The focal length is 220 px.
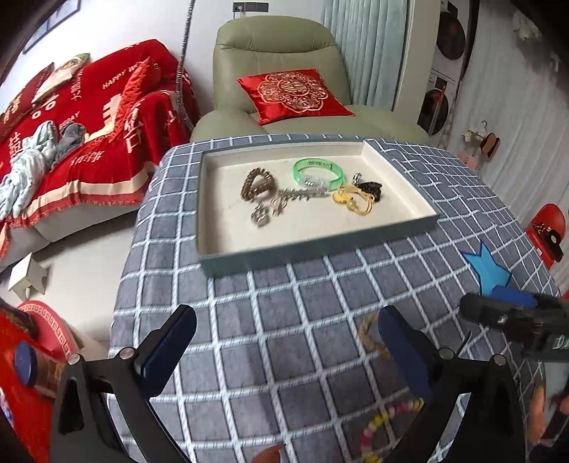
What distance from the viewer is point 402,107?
3.301ft

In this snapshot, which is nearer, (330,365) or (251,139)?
(330,365)

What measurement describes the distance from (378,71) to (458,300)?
4.102 feet

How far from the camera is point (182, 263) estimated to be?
21.2 centimetres

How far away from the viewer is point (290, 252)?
19.9 cm

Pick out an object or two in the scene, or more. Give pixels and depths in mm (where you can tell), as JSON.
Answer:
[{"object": "shallow grey-green tray", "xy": [249, 262], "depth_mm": 195}, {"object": "red cushion", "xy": [293, 94], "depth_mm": 763}, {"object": "brown braided bracelet", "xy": [366, 338]}, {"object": "blue paper star", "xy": [489, 271]}, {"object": "yellow hair tie", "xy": [352, 201]}, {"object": "green bangle", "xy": [318, 173]}]

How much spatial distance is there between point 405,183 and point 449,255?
125 millimetres

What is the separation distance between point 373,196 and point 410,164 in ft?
0.672

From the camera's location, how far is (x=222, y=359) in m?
0.154

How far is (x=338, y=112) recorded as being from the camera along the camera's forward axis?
79.9 centimetres

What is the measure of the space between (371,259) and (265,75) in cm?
100.8

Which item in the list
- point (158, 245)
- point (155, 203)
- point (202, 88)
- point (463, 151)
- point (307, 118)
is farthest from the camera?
point (463, 151)

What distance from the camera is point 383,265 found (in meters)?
0.219

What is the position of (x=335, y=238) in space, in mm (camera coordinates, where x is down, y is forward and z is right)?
(-5, 201, 45)

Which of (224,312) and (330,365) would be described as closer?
(330,365)

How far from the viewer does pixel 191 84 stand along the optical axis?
109.1 cm

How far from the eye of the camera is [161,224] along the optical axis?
239 mm

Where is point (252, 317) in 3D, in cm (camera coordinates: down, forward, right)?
(6.3, 17.9, -2.9)
